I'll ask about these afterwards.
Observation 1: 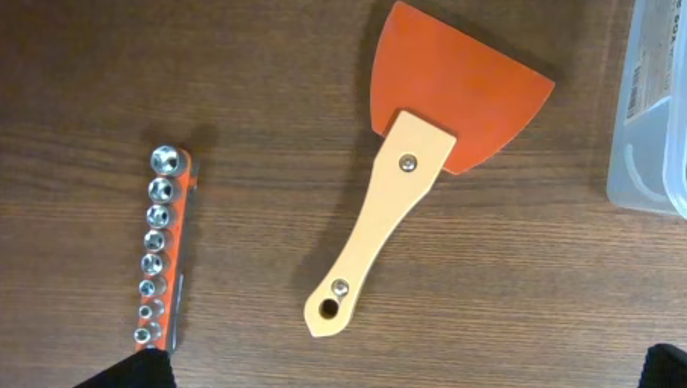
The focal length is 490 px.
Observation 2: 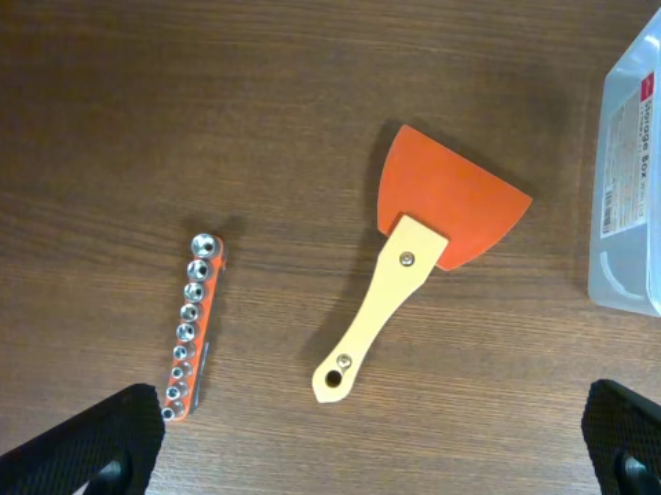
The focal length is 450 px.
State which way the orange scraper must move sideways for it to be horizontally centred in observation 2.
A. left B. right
A
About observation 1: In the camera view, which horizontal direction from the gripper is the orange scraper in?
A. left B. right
B
